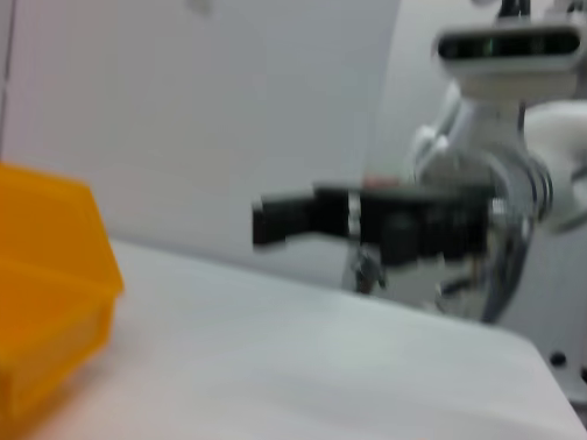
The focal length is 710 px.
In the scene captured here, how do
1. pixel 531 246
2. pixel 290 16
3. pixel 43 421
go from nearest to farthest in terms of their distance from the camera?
pixel 43 421, pixel 290 16, pixel 531 246

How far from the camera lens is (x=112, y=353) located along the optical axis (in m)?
0.500

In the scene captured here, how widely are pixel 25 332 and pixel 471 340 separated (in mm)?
415

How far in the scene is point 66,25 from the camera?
73.5 cm

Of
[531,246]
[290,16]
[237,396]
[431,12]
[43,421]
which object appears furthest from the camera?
[431,12]

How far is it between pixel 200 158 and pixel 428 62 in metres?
1.817

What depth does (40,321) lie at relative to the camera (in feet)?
1.476

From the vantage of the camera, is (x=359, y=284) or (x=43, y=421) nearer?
(x=43, y=421)

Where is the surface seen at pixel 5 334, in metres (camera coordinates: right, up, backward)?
(-0.187, -0.074, -0.456)

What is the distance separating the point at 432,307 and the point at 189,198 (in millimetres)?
1636

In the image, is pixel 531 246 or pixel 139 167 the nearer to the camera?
pixel 139 167

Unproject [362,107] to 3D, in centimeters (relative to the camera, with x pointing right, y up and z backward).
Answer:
(7.2, 11.7, -74.1)

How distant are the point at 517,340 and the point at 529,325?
1.332 metres

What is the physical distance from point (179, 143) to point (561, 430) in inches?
17.82

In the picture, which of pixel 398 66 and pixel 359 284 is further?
pixel 398 66

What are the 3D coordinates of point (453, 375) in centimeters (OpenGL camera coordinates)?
(13.0, -12.7, -59.2)

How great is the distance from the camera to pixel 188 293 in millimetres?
649

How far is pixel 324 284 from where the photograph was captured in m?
0.781

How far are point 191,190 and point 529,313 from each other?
4.706 feet

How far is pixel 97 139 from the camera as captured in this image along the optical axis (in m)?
0.760

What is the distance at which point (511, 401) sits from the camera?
565 mm

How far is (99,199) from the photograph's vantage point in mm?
775

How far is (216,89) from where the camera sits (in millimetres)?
742
